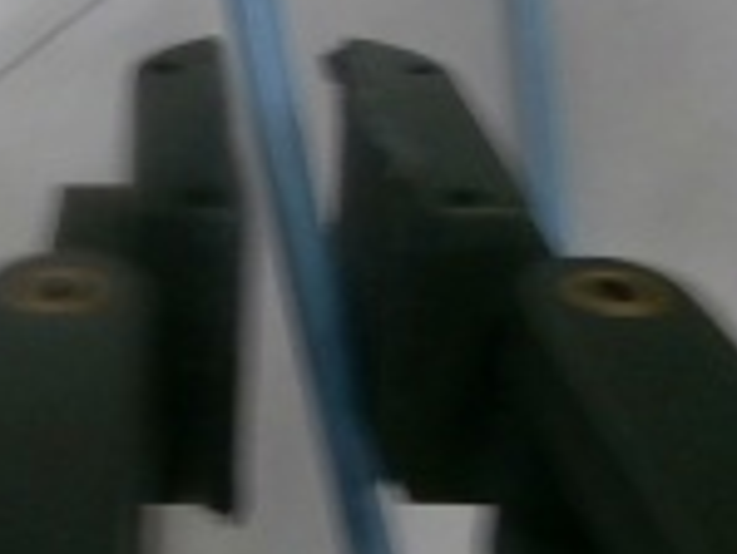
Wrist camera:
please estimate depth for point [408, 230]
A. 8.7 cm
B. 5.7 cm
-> A
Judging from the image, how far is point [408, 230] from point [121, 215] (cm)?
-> 2.4 cm
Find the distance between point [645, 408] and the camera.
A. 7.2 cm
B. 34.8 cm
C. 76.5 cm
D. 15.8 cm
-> A
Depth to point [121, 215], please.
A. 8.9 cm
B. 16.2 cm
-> A
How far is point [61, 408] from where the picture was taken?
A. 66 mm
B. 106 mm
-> A
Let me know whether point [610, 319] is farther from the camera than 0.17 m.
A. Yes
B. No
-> B
